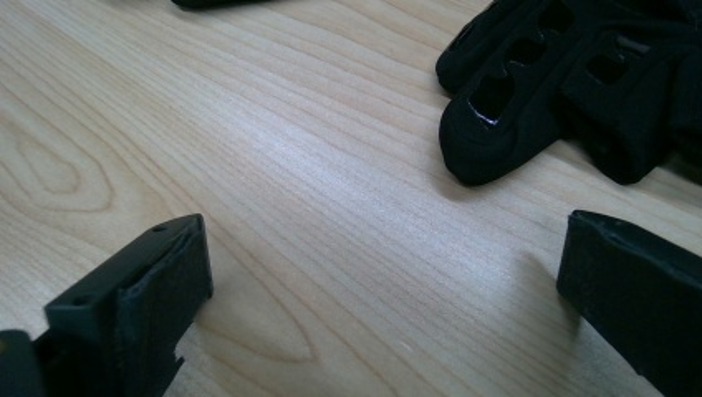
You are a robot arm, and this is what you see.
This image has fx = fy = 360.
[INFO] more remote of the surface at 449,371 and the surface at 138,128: The surface at 138,128.
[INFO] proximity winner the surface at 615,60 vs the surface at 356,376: The surface at 356,376.
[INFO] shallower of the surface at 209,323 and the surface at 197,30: The surface at 209,323.
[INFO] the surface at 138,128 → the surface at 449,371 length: 0.121m.
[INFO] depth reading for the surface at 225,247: 0.101m.
